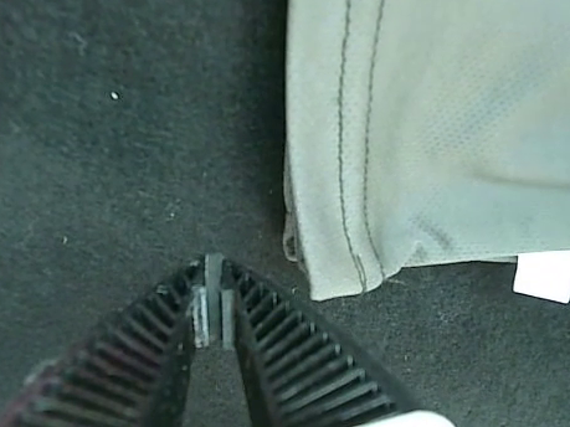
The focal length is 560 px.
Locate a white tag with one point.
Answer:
[543,277]

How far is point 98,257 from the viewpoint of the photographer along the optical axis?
16.3 cm

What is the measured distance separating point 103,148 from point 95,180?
10mm

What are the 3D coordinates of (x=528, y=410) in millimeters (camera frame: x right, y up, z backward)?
(89, -72, -208)

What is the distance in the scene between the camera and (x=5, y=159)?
0.15 m

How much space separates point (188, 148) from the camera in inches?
5.81

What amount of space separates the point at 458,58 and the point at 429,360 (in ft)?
0.36

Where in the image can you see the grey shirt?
[468,89]

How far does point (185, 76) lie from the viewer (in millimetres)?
139

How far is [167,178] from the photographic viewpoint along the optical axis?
0.497ft

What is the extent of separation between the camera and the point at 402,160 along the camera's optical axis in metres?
0.14

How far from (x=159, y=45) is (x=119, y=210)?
48 mm

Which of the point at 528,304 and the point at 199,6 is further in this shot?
the point at 528,304

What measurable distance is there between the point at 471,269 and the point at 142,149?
4.25 inches

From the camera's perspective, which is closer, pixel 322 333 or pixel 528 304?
pixel 322 333

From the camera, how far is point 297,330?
0.10 m

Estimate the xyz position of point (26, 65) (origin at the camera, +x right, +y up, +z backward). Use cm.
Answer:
(-6.3, 3.6, -13.7)

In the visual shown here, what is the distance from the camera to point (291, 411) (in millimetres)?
88

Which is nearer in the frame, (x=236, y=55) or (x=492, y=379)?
(x=236, y=55)
